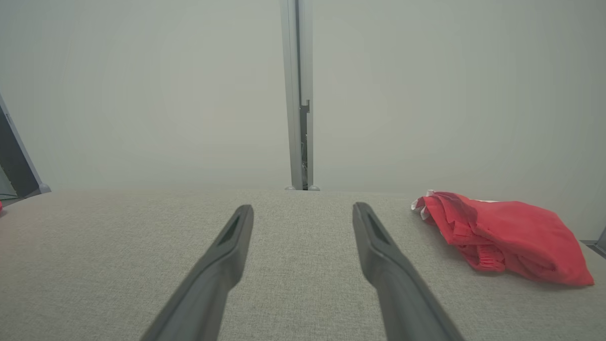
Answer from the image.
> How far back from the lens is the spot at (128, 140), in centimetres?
Estimated at 78.5 centimetres.
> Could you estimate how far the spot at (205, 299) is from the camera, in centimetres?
I'd estimate 6.2 centimetres.
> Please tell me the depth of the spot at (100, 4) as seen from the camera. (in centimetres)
Close to 64.7 centimetres.
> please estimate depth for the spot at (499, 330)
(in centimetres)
Maybe 19.7 centimetres.
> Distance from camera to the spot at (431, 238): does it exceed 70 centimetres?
no
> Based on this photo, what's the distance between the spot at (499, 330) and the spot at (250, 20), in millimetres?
Somewhere around 732 millimetres.
